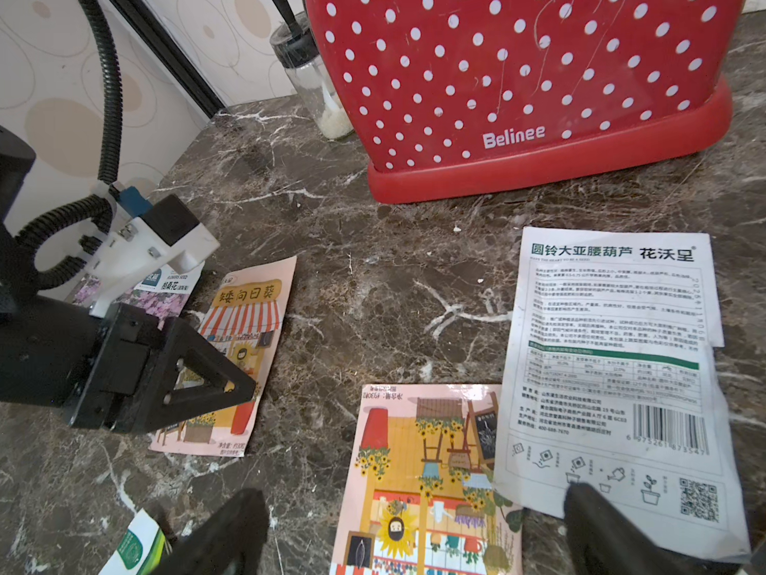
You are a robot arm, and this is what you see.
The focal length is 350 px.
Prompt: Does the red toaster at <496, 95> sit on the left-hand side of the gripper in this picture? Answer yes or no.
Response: no

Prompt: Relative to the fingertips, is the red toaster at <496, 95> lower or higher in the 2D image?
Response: higher

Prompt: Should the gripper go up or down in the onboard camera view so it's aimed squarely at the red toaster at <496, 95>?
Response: up

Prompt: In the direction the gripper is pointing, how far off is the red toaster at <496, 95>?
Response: ~20.0 cm

